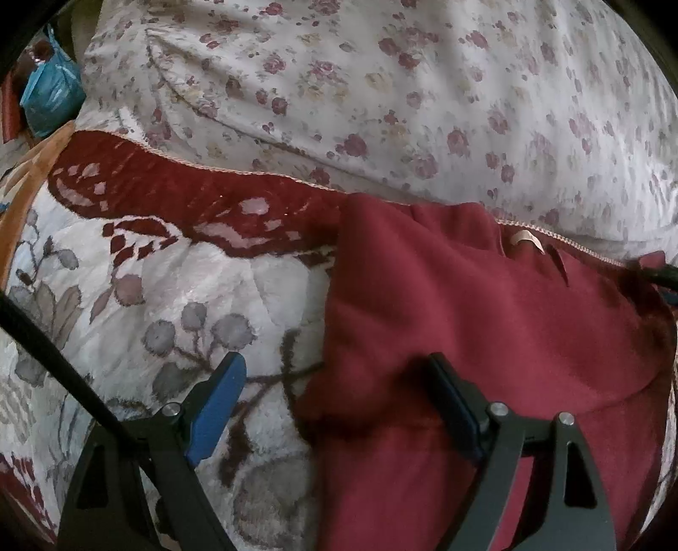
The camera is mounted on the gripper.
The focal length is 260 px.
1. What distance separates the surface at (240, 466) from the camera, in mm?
It's 97mm away.
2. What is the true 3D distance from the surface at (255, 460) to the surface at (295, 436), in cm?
It comes to 2.4cm.
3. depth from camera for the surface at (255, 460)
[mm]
Looks like 100mm.
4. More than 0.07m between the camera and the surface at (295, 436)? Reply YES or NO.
YES
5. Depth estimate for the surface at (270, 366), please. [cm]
Looks like 13.2cm.
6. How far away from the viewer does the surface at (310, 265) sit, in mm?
Around 186mm.
